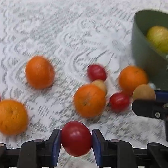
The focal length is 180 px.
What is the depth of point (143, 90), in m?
0.189
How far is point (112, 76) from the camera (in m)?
0.308
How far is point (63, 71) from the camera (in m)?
0.302
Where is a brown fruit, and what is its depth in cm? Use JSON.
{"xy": [143, 93], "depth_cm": 18.7}
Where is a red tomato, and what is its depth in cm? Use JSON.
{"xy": [76, 141], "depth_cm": 13.9}
